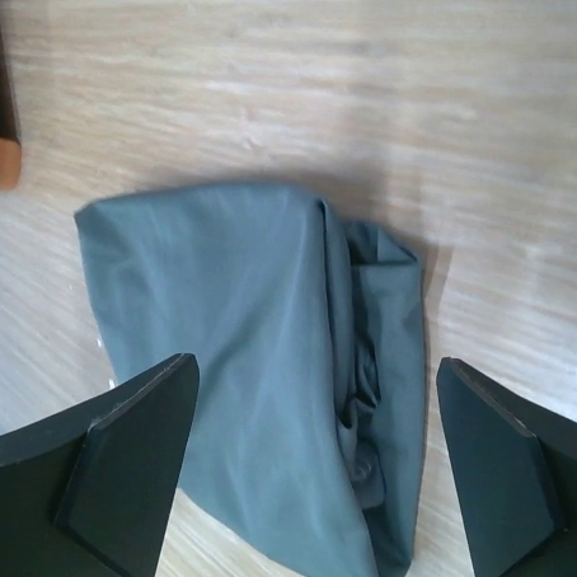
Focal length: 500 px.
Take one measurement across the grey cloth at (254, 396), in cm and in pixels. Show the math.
Actual span ≈ 20.6 cm
Edge pixels: (245, 184), (262, 551)
Span in the image = √((262 − 245)² + (551 − 184)²) = 367 px
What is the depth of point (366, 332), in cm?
23.3
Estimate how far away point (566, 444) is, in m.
0.080
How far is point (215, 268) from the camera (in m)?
0.266
